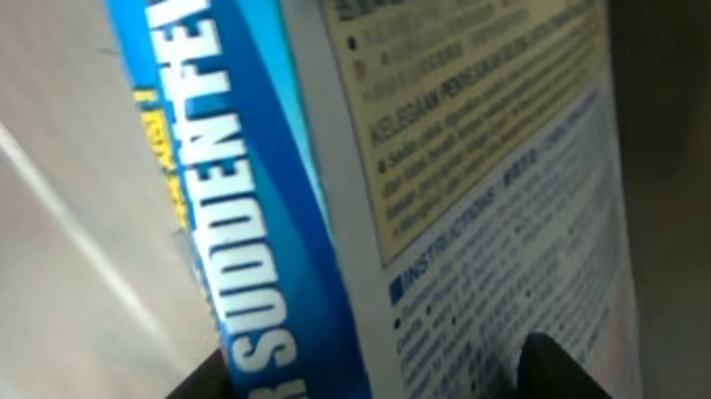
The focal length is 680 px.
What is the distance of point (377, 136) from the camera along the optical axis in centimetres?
7.4

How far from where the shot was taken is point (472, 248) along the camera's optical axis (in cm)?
8.9

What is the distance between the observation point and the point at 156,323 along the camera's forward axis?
0.236 m

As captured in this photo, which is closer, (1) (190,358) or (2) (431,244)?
(2) (431,244)

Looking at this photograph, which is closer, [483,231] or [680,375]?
[483,231]

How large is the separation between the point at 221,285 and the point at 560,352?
4.5cm

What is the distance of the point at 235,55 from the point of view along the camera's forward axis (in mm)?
64

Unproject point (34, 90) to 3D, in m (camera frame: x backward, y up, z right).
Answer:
(-0.214, 0.035, -0.101)

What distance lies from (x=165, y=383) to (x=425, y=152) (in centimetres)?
19.7

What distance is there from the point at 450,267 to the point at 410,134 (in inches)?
0.72

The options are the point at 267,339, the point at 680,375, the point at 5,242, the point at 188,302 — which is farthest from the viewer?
the point at 5,242

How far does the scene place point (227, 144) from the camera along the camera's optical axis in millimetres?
67

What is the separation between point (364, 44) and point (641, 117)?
0.103 m

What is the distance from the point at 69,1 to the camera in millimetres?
195

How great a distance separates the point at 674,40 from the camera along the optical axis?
5.60 inches

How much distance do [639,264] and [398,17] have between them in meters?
0.118

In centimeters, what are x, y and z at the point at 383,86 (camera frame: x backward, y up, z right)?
(-7.4, 1.3, 0.3)

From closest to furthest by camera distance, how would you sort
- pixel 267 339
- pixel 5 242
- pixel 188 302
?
pixel 267 339 → pixel 188 302 → pixel 5 242

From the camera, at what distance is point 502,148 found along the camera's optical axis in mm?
95

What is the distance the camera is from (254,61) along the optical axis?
6.4cm

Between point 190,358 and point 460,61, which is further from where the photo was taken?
point 190,358

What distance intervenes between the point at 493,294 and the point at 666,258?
3.56 inches

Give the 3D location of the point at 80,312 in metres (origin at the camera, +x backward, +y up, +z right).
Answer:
(-0.248, -0.040, -0.097)
